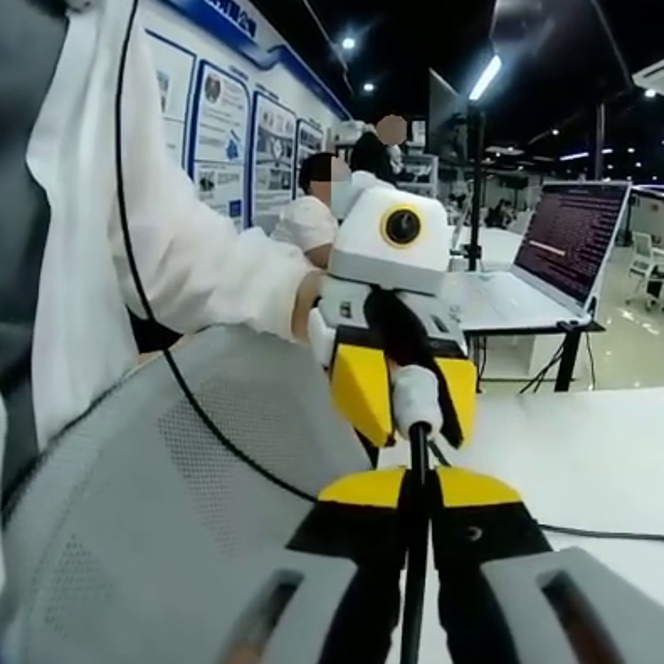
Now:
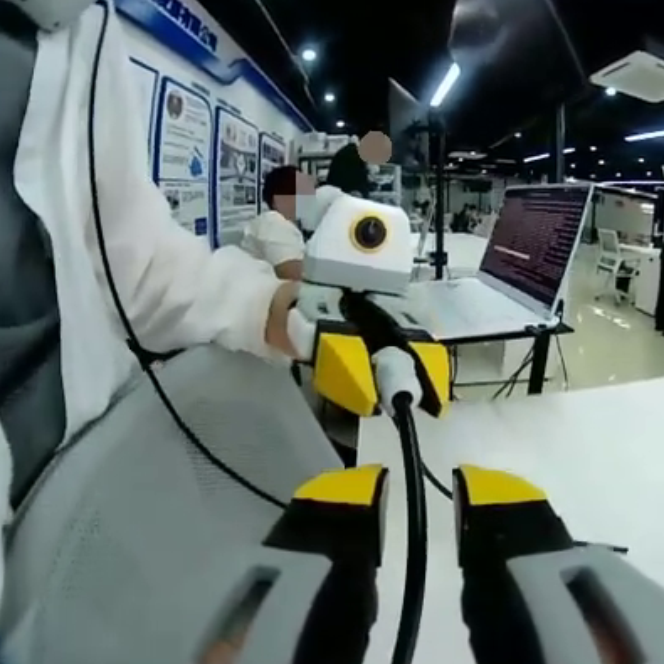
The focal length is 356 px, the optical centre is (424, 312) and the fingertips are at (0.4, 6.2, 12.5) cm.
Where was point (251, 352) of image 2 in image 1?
[276, 334]
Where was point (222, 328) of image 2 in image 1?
[244, 315]
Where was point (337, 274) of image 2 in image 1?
[365, 270]
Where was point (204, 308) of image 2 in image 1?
[226, 294]
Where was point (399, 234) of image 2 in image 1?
[433, 228]
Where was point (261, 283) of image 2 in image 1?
[288, 269]
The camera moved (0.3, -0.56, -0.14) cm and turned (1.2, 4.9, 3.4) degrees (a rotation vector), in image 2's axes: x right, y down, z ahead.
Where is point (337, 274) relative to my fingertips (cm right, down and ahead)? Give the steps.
Match in image 1: (365, 270)
Lens distortion: small
With the camera's turn undone = (365, 270) rotated by (-1.2, -4.9, -3.4) degrees = (331, 281)
Disparity in y = 281 - 274 = 7 px, too small to triangulate
Depth ≈ 24.0 cm
Right of the camera ≈ -6.1 cm
Down from the camera ≈ -2.6 cm
Offset = (right, down, depth) - fingertips = (-6.1, -2.6, 24.0) - (0.4, 6.2, 12.5) = (-6.5, -8.8, 11.5) cm
Between the fingers? no
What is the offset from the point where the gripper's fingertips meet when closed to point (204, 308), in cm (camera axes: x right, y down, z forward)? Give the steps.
Match in image 1: (226, 294)
Lens distortion: too large to triangulate
Depth ≈ 27.8 cm
Right of the camera ≈ -20.0 cm
Down from the camera ≈ -0.4 cm
Offset = (right, down, depth) - fingertips = (-20.0, -0.4, 27.8) - (0.4, 6.2, 12.5) = (-20.4, -6.6, 15.3) cm
Between the fingers? no
